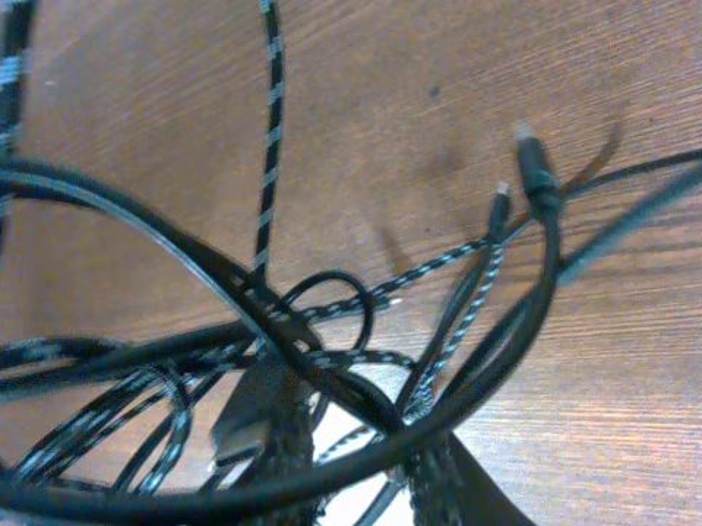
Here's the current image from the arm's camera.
Looking through the camera, the surface at (142, 254) is about 411 mm away.
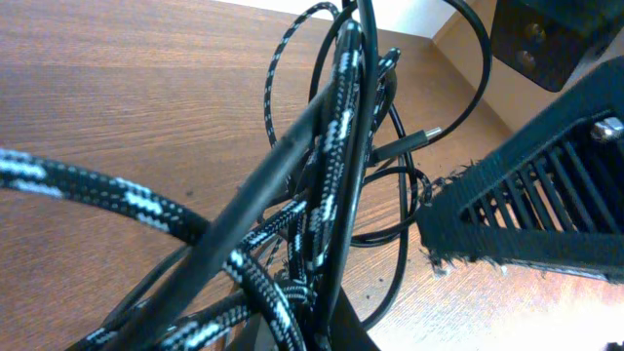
Looking through the camera, the surface at (573, 215) is about 96 mm away.
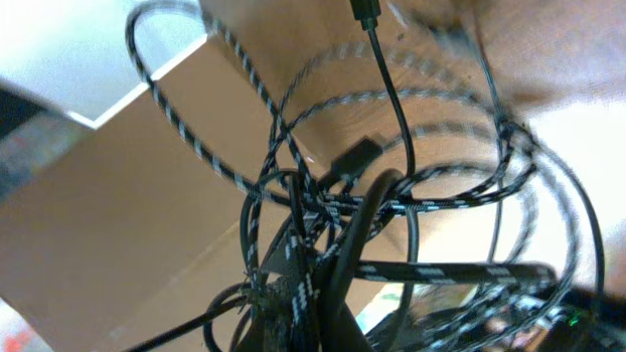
Looking through the camera, the surface at (260, 46) is about 599 mm away.
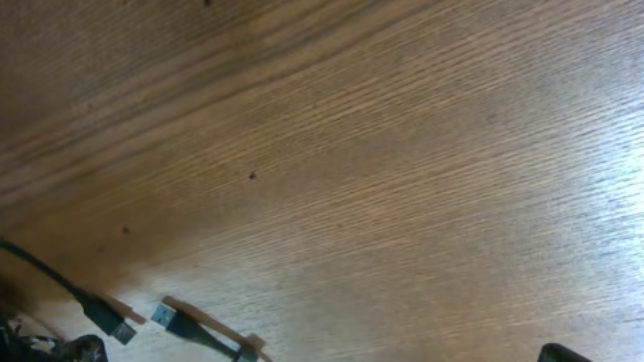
Looking through the camera, the surface at (455, 27) is about 188 mm away.
